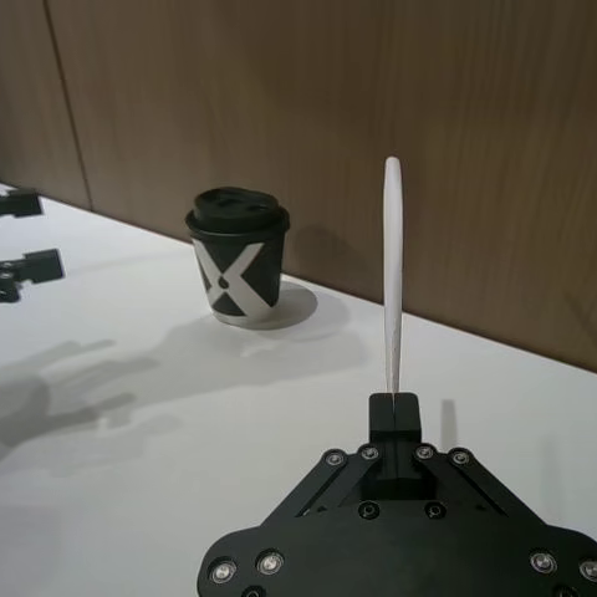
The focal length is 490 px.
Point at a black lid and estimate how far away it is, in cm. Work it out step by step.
Location: (225, 210)
Edges: (194, 210), (284, 210)
Size in pixels = 284 - 194 = 90 px
Actual size ≈ 7.4 cm
Depth = focal length * actual size / size in pixels = 490 * 7.4 / 90 = 40.3 cm
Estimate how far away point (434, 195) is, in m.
0.424
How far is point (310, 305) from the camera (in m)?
0.491
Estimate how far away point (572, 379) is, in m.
0.408
